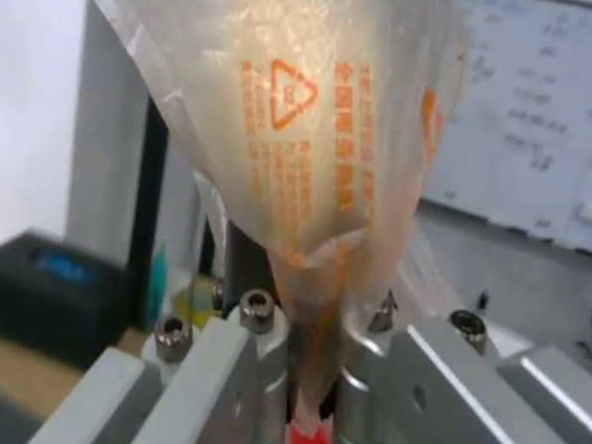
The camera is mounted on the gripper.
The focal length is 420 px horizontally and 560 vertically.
The estimated depth of pixel column 582, row 90 from the camera is 8 feet.
From pixel column 586, row 5 to pixel column 489, row 209 it is 3 feet.
Seen from the camera, pixel column 485, row 159 lies at a depth of 8 feet.
As the crow flies, pixel column 62, row 196 to pixel column 532, row 190 is 8 feet.
